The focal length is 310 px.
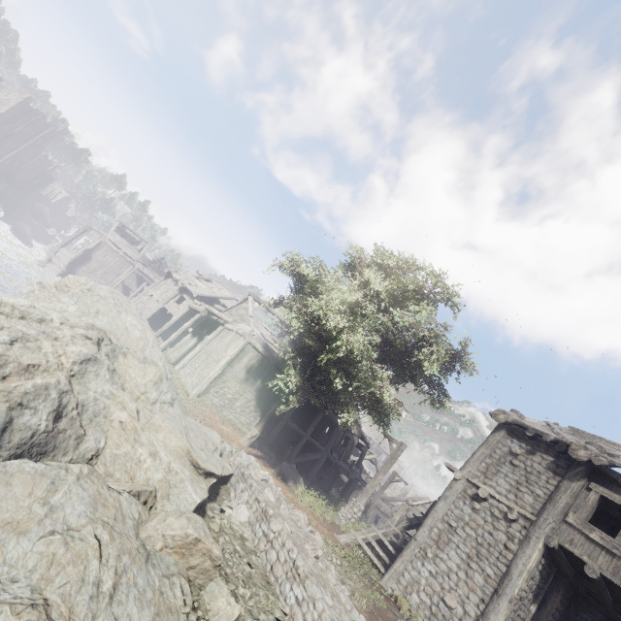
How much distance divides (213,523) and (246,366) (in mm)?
13995

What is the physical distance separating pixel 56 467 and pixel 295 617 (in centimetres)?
529

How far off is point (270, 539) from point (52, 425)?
5461mm

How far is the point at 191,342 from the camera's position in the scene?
25.7 meters

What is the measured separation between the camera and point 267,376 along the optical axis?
22.2 m

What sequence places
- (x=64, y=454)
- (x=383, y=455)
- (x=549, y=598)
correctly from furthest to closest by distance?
1. (x=383, y=455)
2. (x=549, y=598)
3. (x=64, y=454)

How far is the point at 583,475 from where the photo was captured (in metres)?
9.97

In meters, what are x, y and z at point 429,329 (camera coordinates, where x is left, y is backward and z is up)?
(-5.09, -13.30, -0.81)

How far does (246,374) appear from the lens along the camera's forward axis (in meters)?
21.3

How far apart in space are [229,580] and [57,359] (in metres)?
5.93

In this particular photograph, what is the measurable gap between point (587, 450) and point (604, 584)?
355 centimetres

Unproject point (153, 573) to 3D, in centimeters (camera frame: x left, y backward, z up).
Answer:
(238, -471, -399)

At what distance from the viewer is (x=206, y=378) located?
19.6 m

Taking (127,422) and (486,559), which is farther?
(486,559)

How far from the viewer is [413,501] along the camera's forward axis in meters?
33.7

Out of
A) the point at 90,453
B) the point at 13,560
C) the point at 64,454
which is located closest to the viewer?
the point at 13,560

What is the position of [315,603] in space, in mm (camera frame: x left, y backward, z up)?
(-105, -6090, -5738)

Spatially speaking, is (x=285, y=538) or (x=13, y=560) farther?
(x=285, y=538)

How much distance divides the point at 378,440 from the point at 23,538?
65018mm

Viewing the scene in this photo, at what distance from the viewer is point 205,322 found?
28.4 meters

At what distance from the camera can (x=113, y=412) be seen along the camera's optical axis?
795cm

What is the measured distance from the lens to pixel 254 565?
277 inches

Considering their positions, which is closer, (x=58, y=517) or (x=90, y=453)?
(x=58, y=517)
